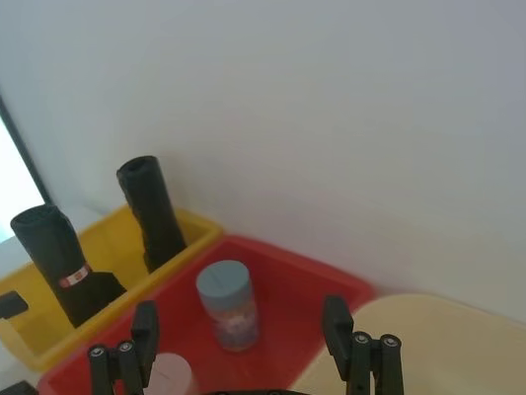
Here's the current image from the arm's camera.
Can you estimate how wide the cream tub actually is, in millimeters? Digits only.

46

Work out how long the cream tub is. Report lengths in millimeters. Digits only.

90

